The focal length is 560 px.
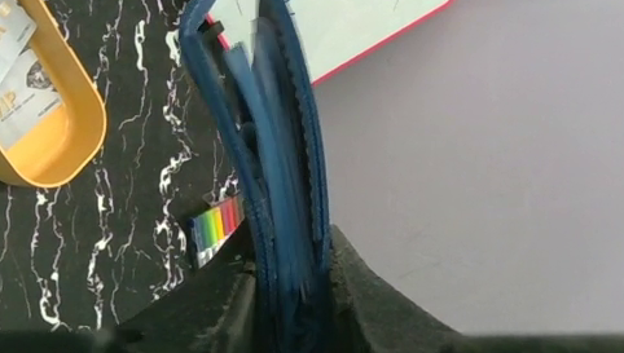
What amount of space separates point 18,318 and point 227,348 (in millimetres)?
460

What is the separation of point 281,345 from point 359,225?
704 millimetres

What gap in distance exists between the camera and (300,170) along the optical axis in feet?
0.360

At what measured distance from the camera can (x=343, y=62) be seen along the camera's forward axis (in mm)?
731

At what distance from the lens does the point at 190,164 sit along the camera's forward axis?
64.6cm

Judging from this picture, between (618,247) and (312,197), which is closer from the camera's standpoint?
(312,197)

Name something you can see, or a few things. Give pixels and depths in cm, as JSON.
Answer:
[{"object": "oval golden-orange tin", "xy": [53, 150], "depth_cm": 46.9}, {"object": "navy-blue card holder", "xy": [275, 157], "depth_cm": 10.7}]

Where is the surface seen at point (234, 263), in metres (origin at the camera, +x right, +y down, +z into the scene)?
(-0.015, 0.016, 0.107)

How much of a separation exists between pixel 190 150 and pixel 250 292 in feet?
1.861

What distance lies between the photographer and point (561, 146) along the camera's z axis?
68.5 cm

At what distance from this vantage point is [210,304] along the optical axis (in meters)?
0.087

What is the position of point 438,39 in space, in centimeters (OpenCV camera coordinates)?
(17.0, -18.5, 75.4)

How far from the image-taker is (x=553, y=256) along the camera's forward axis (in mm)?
690

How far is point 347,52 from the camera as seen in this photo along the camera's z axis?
724 millimetres

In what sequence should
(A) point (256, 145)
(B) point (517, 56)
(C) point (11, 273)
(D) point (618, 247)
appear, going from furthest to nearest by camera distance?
(B) point (517, 56) → (D) point (618, 247) → (C) point (11, 273) → (A) point (256, 145)

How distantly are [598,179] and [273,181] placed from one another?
2.159 ft

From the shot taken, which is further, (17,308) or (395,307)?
(17,308)

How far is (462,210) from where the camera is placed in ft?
2.425
